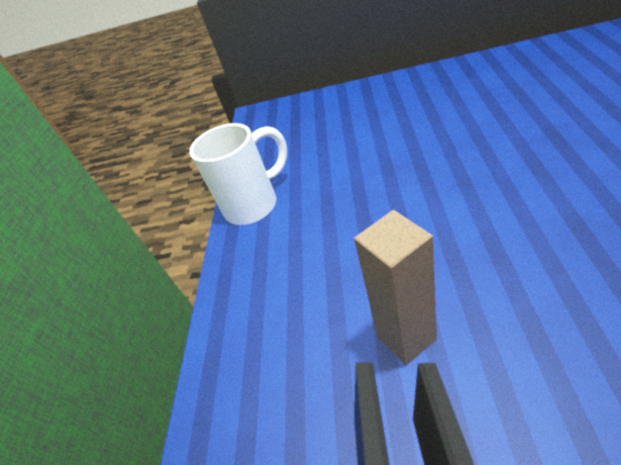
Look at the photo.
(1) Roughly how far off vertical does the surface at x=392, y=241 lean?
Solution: About 90 deg
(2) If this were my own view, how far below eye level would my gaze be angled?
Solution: About 44 deg
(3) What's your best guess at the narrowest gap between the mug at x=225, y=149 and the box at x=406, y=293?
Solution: About 200 millimeters
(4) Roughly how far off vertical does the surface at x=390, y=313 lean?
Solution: About 0 deg
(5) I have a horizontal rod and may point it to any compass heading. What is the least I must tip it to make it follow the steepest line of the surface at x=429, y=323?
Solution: About 90 deg
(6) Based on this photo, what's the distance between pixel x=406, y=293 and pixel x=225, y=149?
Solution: About 295 millimeters
